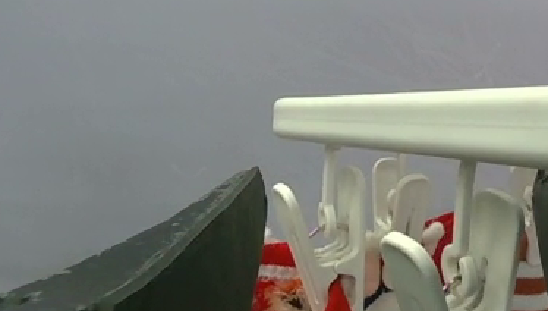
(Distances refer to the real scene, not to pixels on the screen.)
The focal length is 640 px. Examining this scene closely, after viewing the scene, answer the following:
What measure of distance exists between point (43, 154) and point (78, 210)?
0.07m

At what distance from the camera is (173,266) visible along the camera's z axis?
96 millimetres

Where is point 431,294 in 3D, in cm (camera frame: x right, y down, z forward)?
(3.5, 3.1, 14.0)

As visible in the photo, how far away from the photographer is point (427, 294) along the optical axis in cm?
14.1

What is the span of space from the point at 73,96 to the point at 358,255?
1.850 ft

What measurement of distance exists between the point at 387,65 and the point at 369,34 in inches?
1.50

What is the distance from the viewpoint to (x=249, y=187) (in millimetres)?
136

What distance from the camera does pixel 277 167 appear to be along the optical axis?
2.362 ft

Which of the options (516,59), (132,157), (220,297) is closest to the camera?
(220,297)

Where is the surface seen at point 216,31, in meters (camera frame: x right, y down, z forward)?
(-0.056, -0.127, 0.665)

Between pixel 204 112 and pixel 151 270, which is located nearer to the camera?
pixel 151 270

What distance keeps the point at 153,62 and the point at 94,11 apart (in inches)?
2.92

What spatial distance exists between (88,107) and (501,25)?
44.3 centimetres

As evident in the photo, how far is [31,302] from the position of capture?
3.23 inches

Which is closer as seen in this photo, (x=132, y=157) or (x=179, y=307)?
(x=179, y=307)

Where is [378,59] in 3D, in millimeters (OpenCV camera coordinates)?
(110, -101, 655)

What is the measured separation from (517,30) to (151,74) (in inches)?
15.19

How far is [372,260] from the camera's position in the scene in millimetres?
214

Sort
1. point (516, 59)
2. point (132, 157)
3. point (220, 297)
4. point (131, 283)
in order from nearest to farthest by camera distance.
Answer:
point (131, 283) < point (220, 297) < point (516, 59) < point (132, 157)

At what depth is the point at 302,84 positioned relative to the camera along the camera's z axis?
0.68 meters

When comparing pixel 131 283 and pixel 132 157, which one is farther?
pixel 132 157

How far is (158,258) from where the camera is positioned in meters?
0.10

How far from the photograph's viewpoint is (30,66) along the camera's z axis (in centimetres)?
70.4
